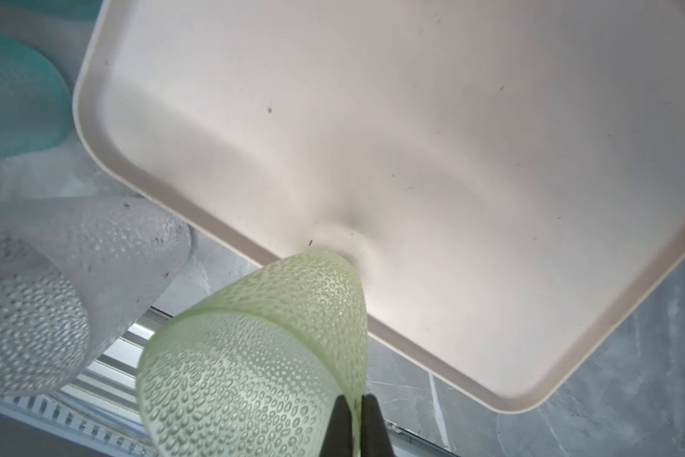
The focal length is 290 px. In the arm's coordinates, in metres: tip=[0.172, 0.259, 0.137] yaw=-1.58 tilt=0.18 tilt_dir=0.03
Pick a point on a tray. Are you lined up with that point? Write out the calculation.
Tray: pixel (514, 151)
Spot straight below the gripper: (359, 268)
Offset right in the image ≈ 0.102 m
Offset up in the image ≈ 0.076 m
Image right, in the arm's axes = (cos(yaw), sin(yaw)) = (cos(-1.58), sin(-1.58)) = (-0.009, -1.000)
Image up, in the arm's axes = (-sin(yaw), cos(yaw)) = (1.000, -0.009)
Move = offset right * image right + offset up * image up = 0.102 * (-0.009, -1.000) + 0.076 * (1.000, -0.009) = (0.075, -0.103) m
Goal = tip + move = (0.172, 0.259) + (0.075, -0.103) = (0.247, 0.156) m
Distance to move = sqrt(0.075^2 + (-0.103)^2) = 0.127 m
Lined up (within 0.02 m)? 0.127 >= 0.02, so no
